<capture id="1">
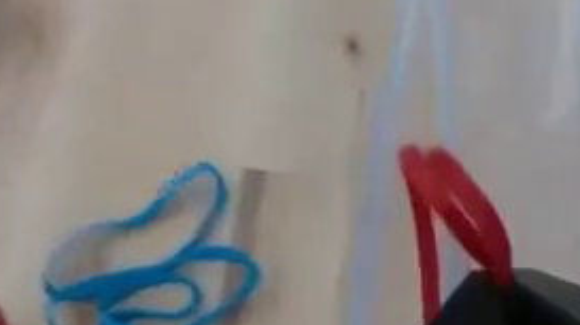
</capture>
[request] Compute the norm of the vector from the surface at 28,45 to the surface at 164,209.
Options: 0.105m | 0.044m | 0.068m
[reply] 0.105m
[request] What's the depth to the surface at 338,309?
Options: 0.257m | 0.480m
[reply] 0.257m
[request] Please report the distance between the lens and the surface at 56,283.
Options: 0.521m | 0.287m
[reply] 0.287m
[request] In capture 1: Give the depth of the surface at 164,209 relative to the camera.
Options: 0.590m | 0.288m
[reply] 0.288m
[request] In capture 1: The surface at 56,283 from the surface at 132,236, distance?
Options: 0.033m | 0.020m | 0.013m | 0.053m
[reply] 0.033m
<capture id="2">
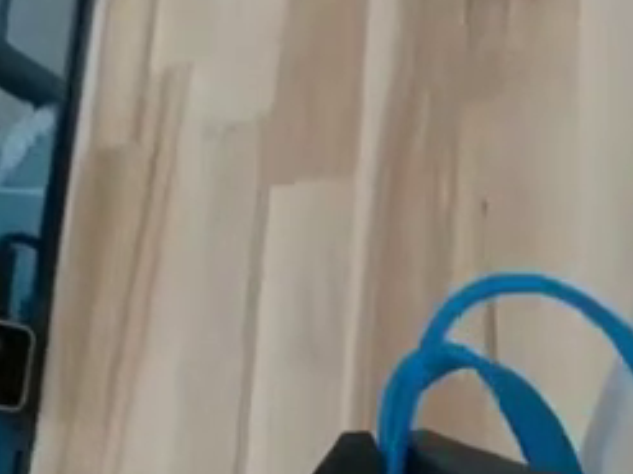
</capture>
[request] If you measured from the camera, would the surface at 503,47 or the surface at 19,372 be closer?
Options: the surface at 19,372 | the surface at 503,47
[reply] the surface at 503,47
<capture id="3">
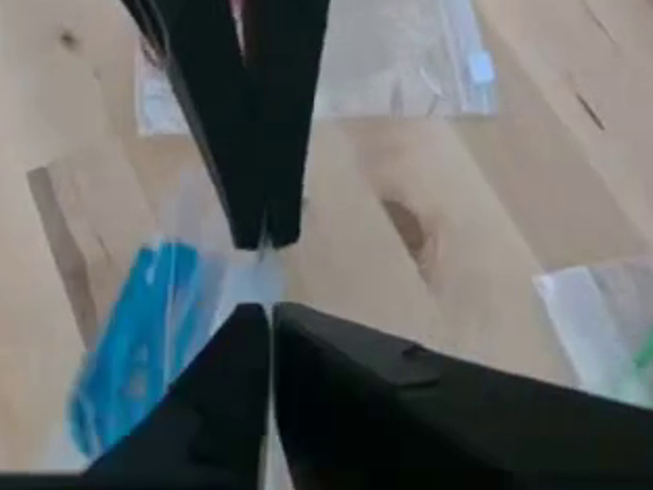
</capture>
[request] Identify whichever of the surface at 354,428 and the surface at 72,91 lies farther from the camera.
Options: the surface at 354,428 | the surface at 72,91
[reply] the surface at 72,91
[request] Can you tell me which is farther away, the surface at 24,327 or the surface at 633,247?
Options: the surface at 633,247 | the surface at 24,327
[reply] the surface at 633,247
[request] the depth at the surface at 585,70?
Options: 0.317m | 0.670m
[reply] 0.317m
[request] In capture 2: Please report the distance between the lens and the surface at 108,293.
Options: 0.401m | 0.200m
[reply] 0.401m
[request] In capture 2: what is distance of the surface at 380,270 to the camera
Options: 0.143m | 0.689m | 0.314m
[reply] 0.314m
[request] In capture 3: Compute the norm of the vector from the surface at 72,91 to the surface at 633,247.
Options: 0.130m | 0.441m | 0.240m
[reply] 0.240m
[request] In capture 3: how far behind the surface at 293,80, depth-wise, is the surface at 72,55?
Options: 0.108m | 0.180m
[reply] 0.180m
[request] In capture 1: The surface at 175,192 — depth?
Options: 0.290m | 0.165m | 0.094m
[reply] 0.290m
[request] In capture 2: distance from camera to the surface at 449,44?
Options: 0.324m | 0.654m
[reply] 0.324m
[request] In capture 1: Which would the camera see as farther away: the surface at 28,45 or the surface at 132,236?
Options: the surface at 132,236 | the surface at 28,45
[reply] the surface at 28,45
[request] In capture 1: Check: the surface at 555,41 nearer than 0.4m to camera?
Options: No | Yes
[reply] Yes
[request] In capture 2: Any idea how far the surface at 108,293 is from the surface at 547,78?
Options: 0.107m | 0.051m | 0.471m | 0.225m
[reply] 0.225m
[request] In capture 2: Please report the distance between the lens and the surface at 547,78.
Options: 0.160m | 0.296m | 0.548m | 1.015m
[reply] 0.296m
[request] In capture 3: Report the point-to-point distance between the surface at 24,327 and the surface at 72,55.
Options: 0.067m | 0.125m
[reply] 0.125m
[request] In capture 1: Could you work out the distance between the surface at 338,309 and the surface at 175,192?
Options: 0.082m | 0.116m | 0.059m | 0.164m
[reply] 0.082m
